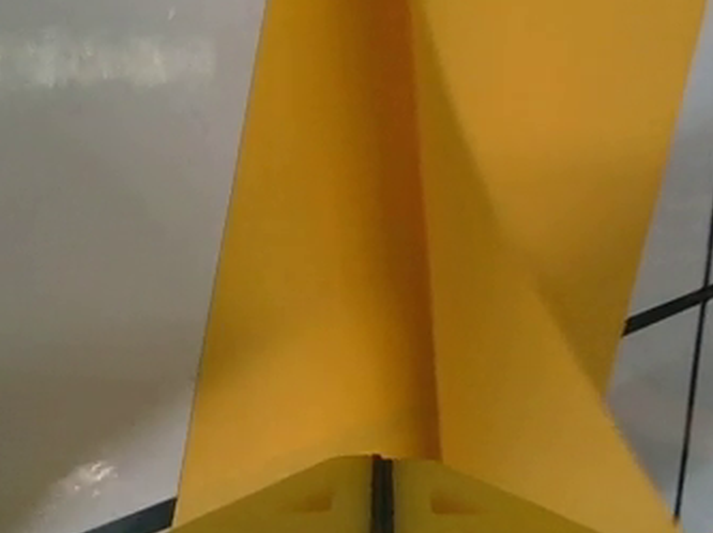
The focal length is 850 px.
distance camera the spot at pixel (472,497)
Report lengths in m. Digits only.
0.082

I want to know how far the spot at pixel (684,442) is from the camera. Report lengths in m. Digits only.
0.216

Does the spot at pixel (180,305) lie farther from the camera than the spot at pixel (412,495)? Return a boolean.
true

Depth of the spot at pixel (495,311) from the viewer? Report lengths in m. Digits only.
0.138

In three-dimensional space, how far apart are the spot at pixel (472,497) and the spot at pixel (202,300)? Report lengths in m. Digits only.
0.042

